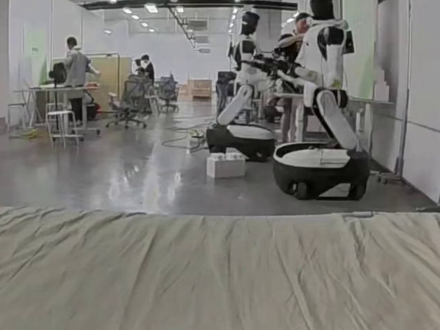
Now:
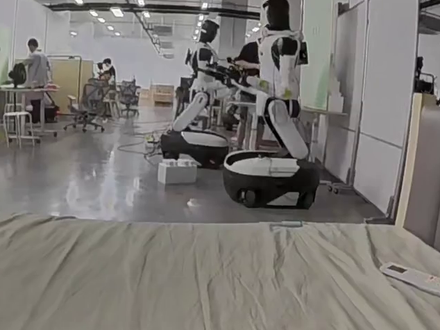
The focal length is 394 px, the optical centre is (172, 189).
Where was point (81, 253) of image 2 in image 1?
[162, 249]
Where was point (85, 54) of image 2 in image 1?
[122, 51]
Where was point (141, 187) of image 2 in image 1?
[183, 181]
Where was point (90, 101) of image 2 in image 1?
[131, 97]
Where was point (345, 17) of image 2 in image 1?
[385, 5]
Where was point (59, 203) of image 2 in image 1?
[102, 199]
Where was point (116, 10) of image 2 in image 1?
[151, 6]
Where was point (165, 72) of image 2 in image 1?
[202, 67]
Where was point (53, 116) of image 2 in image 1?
[94, 114]
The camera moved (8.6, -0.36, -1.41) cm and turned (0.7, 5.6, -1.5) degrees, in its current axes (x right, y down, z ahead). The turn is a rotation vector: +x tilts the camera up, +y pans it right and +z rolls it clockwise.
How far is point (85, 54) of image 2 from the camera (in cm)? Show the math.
Match in image 1: (122, 51)
Lens distortion: too large to triangulate
Depth ≈ 700.4 cm
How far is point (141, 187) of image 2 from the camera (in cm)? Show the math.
Match in image 1: (183, 181)
Lens distortion: small
Corrected for the turn = (183, 181) rotated by (-0.7, -5.6, 1.5) degrees = (145, 186)
Shift in x = 145 - 141 = 4 px, too small to triangulate
Depth ≈ 338.4 cm
